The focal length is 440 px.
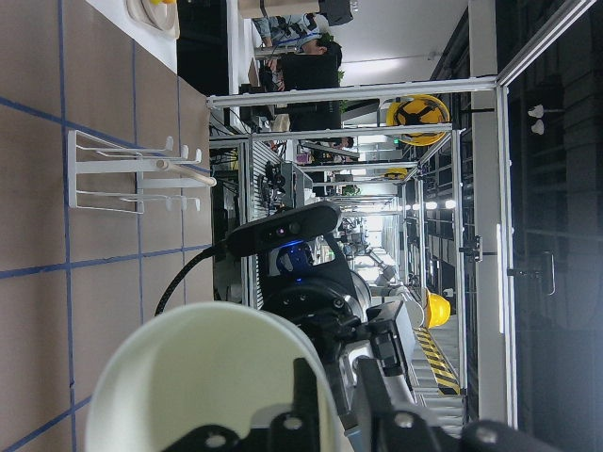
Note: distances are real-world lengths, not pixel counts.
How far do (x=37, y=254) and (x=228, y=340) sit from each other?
59.4 centimetres

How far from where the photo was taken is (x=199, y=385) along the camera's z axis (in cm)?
18.9

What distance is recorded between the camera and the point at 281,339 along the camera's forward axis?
0.193m

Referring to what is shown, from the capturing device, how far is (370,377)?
0.135 metres

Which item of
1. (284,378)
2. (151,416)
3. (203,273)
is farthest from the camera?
(203,273)

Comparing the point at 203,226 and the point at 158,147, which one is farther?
the point at 203,226

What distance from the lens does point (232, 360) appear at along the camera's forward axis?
195 mm

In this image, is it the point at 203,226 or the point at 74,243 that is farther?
the point at 203,226

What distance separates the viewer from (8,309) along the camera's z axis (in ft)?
1.964

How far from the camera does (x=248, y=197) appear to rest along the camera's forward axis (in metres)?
2.080

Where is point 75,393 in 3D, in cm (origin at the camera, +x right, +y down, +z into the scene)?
(-38.5, 28.0, 73.6)

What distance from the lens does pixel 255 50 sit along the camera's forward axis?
2.429m

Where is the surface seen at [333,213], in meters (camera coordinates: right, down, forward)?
(0.021, -0.011, 0.318)

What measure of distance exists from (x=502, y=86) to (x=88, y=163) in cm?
117.3

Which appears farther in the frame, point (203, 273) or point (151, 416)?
point (203, 273)

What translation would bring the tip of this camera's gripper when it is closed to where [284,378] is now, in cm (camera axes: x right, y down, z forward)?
(-2.1, 1.0, 3.5)

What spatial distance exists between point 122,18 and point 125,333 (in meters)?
0.717

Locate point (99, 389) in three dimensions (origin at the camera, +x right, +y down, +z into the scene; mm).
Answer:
(-70, 55, 148)

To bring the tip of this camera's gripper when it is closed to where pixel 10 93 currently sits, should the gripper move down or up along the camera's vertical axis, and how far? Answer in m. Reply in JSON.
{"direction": "up", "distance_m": 0.246}

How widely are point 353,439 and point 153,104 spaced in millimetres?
1063

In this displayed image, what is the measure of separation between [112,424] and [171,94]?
1.118m

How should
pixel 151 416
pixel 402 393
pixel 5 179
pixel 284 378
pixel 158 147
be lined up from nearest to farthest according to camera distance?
pixel 151 416, pixel 284 378, pixel 402 393, pixel 5 179, pixel 158 147

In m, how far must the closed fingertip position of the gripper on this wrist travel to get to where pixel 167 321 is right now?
0.069

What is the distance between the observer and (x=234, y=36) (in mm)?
2049

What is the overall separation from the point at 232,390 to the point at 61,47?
2.433 feet

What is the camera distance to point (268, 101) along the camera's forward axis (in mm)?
1481

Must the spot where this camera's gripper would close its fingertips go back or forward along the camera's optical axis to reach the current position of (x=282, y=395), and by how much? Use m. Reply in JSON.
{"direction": "forward", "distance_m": 0.035}
